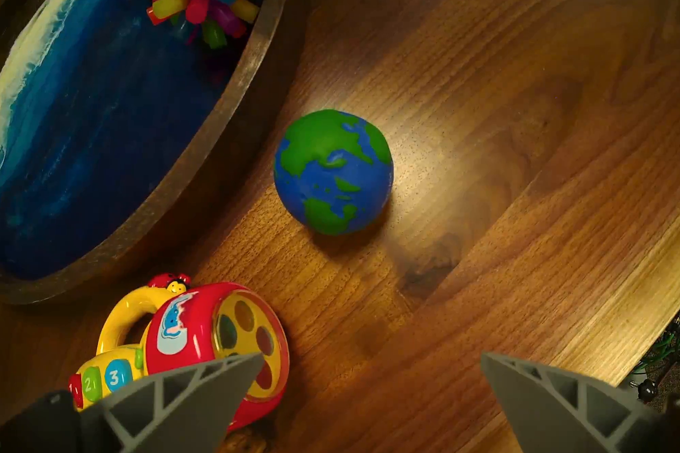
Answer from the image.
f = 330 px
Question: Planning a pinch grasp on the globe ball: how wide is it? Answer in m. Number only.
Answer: 0.060

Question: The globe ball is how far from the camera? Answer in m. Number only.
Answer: 0.149

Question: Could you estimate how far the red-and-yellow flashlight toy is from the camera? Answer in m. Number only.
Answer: 0.139

